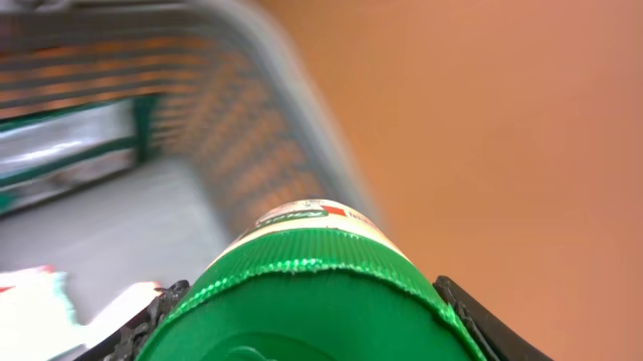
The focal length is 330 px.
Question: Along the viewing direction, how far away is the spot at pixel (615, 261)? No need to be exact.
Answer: 16 inches.

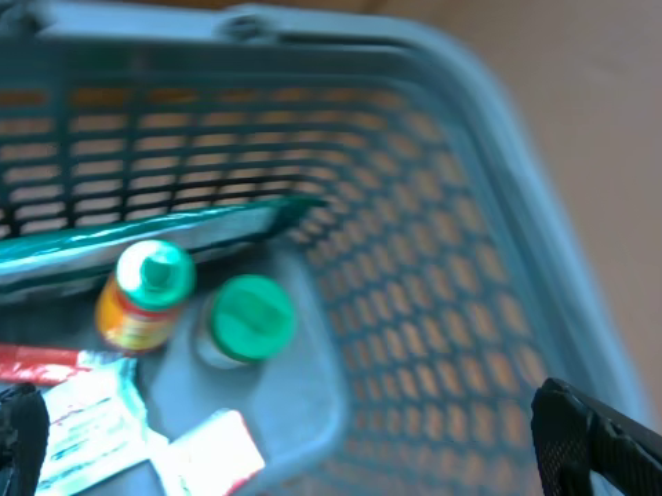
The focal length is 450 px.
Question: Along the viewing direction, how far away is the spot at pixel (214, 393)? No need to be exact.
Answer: 15 inches.

